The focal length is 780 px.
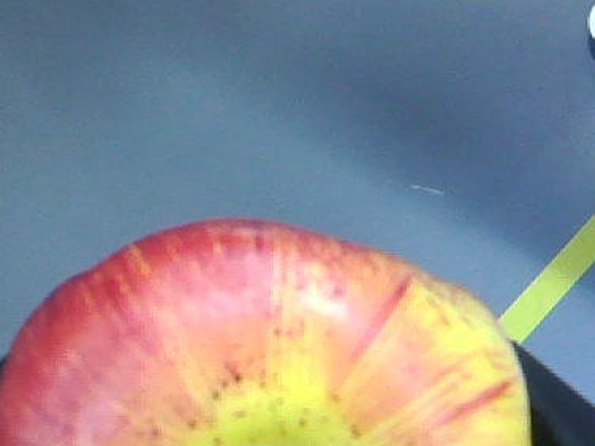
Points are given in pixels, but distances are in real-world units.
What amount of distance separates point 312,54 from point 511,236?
795 millimetres

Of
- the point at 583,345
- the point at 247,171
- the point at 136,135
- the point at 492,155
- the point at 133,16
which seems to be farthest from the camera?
the point at 133,16

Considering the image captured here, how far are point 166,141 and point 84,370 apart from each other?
186.2 cm

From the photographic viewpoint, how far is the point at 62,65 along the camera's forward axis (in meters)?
2.30

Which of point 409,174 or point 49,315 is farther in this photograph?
point 409,174

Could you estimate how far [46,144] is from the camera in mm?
2055

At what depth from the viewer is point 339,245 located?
0.316 feet

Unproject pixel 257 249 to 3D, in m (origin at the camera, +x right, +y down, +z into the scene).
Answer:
(-0.005, 0.003, 0.091)

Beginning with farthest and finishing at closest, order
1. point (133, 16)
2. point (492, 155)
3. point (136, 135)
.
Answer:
point (133, 16), point (136, 135), point (492, 155)

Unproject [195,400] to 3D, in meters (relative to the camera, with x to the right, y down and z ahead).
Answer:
(-0.011, 0.019, 0.085)

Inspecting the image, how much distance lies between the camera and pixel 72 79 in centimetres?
222.9

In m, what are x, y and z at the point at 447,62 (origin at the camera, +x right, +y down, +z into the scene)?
(0.344, -0.370, 1.791)

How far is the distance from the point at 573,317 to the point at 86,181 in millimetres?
1175

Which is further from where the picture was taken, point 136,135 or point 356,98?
point 136,135

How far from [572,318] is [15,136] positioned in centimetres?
153.2

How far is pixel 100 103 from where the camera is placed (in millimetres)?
2107

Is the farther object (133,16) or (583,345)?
(133,16)

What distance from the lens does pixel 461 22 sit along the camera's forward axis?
187.1cm

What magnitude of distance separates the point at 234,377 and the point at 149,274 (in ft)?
0.05

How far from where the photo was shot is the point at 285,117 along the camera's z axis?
1.83 meters

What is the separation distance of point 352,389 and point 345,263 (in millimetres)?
15

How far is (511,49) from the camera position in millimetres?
1753

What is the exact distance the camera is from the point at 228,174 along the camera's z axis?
175.9 cm
